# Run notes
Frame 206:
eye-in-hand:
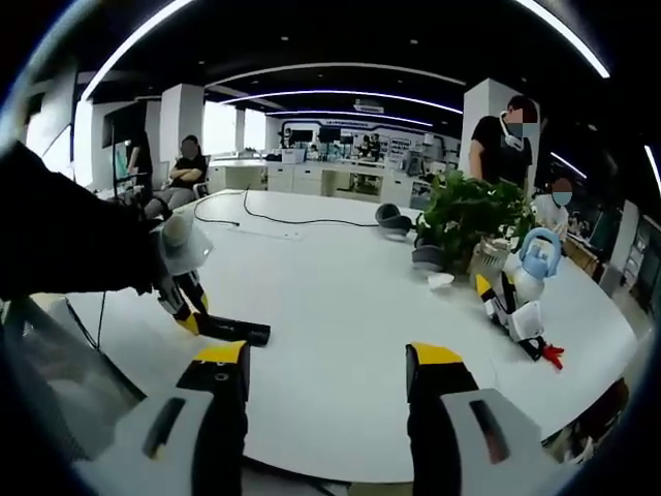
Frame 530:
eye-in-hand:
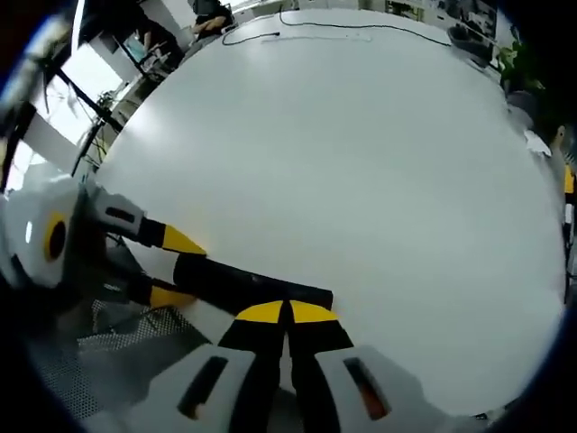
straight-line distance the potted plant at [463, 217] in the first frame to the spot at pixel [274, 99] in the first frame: 528.1 cm
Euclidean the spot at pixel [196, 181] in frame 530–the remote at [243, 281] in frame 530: 14.0 cm
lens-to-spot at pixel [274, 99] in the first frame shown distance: 412.2 cm
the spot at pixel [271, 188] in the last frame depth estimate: 17.8 cm
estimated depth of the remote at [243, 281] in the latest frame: 14.5 cm
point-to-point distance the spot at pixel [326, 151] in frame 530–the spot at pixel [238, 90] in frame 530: 21.3 cm
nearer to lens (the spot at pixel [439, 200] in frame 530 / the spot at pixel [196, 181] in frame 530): The spot at pixel [439, 200] in frame 530
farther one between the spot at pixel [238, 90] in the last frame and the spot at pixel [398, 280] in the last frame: The spot at pixel [238, 90] in the last frame
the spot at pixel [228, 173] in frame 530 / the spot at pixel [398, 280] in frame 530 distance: 19.5 cm
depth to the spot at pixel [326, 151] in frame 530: 17.6 cm
